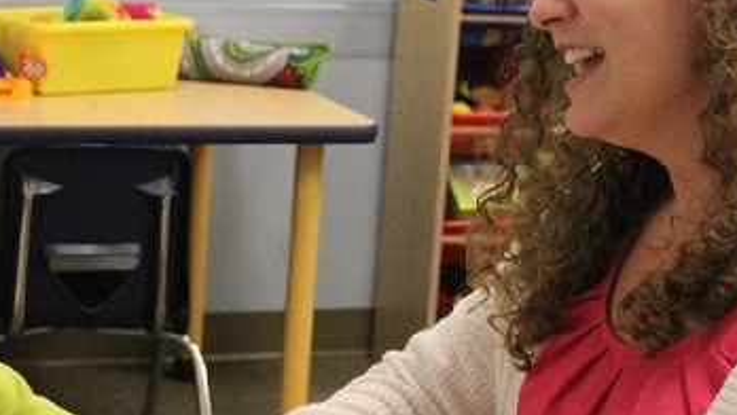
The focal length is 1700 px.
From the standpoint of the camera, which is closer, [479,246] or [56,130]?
[479,246]

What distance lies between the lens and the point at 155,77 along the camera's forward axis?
11.8 ft

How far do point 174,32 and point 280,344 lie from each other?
111cm

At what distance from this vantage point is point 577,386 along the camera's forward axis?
1546 mm

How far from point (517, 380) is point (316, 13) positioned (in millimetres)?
2738

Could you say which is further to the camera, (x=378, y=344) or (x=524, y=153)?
(x=378, y=344)

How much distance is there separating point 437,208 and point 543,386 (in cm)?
254

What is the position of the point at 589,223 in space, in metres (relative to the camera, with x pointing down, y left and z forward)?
(0.02, -0.21, 1.62)

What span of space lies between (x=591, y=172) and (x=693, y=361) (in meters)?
0.28

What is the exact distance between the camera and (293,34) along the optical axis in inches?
167

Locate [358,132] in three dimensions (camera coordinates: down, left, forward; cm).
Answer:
(-15, 2, 331)

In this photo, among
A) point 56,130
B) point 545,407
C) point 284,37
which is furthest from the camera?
point 284,37

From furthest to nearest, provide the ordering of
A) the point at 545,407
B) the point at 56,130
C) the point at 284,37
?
the point at 284,37, the point at 56,130, the point at 545,407

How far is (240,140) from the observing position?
3216 mm

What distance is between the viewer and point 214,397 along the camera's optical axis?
4.03 meters

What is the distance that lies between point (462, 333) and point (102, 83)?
1.96 meters

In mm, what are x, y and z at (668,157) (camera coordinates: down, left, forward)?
(-44, -265, 1515)

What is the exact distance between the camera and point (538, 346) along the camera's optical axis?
1.60 meters

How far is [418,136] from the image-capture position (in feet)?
13.8

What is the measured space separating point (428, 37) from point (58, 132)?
1.29m

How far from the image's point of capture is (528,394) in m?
1.58

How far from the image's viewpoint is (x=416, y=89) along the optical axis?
4.23 meters

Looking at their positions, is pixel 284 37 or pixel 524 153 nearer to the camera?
pixel 524 153
